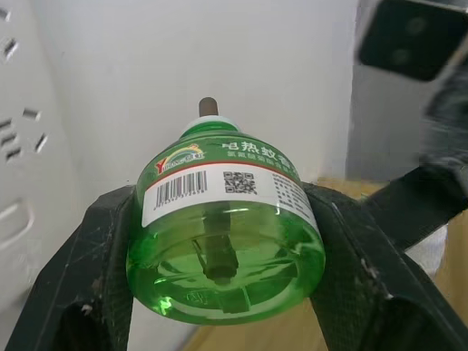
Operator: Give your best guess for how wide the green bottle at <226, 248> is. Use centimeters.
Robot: 4.6
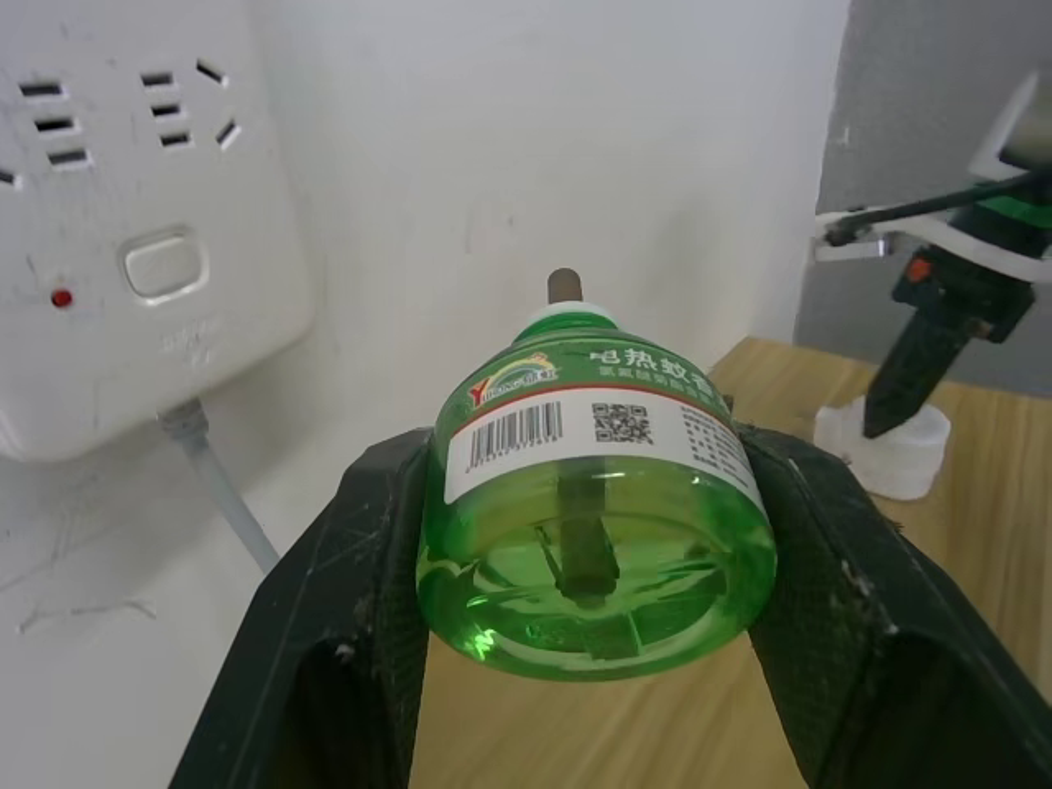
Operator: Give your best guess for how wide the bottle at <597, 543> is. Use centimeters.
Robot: 4.7
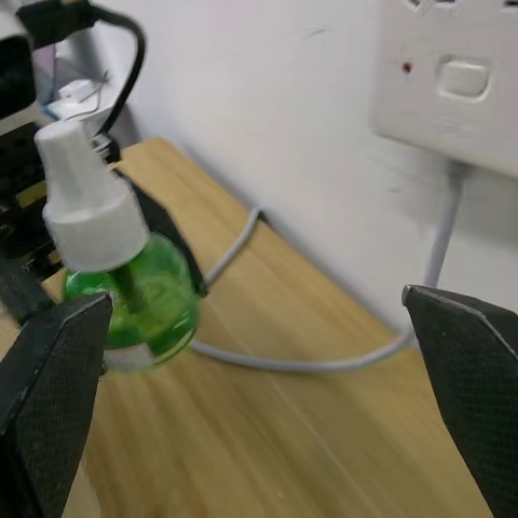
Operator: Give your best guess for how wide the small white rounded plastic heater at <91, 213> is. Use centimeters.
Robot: 2.4
